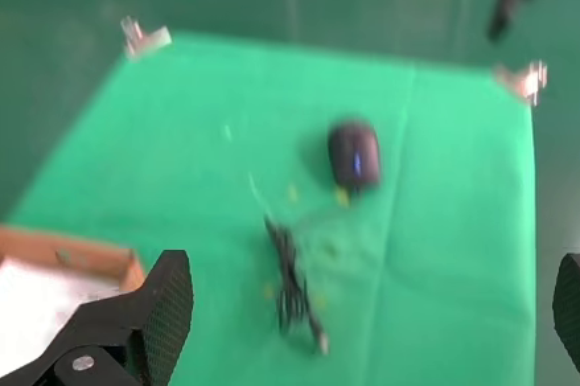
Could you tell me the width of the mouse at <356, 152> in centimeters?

Somewhere near 5.3 cm.

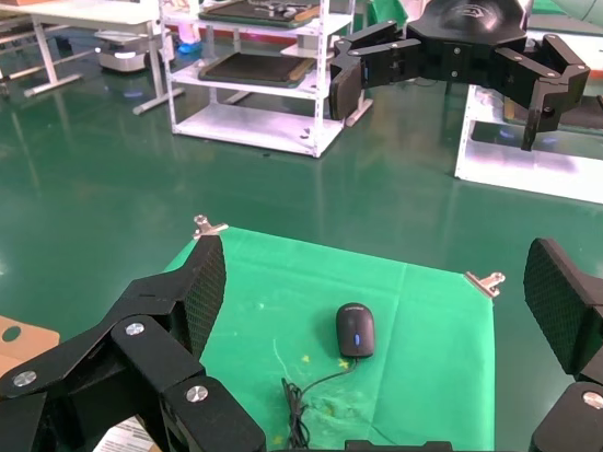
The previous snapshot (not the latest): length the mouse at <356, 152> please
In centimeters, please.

Estimated 8.5 cm.

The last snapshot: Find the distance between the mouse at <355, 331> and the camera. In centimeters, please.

About 72.9 cm.

